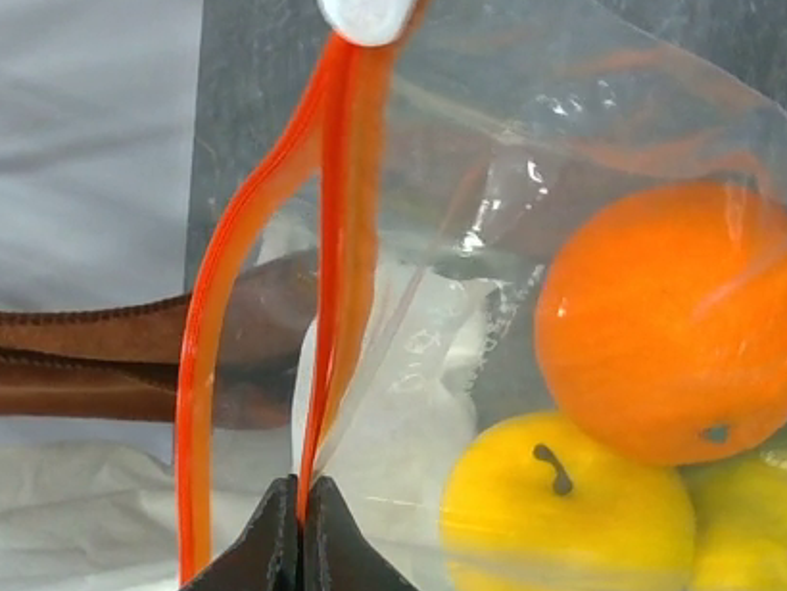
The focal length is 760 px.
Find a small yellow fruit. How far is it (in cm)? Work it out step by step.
Pixel: (567, 536)
Edge pixels: (440, 526), (693, 526)
Size in pixels = 693 - 440 = 253 px
Real size ≈ 7.9 cm
Depth = focal length · real size / size in pixels = 760 · 7.9 / 253 = 23.7 cm
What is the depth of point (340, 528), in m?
0.117
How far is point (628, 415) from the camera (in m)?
0.217
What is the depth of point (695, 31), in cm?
32.8
